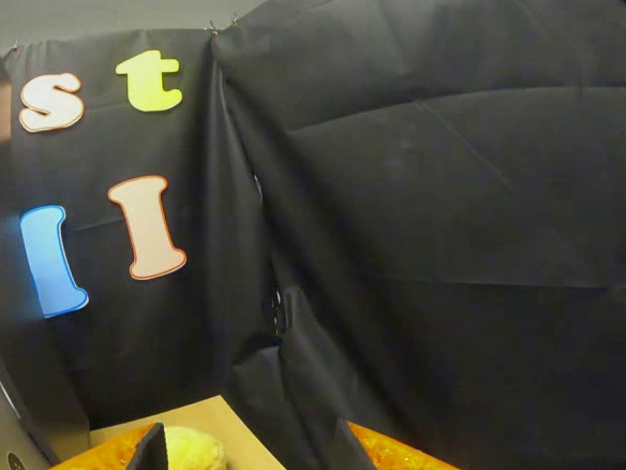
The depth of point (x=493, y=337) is 216 millimetres.
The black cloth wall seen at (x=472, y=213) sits 220 millimetres from the camera.
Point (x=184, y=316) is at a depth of 347 millimetres.
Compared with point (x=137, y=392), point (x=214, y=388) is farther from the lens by 56 millimetres.
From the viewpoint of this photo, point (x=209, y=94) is 393 millimetres away.
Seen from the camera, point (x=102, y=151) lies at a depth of 310 millimetres.
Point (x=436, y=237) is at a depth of 238 millimetres.
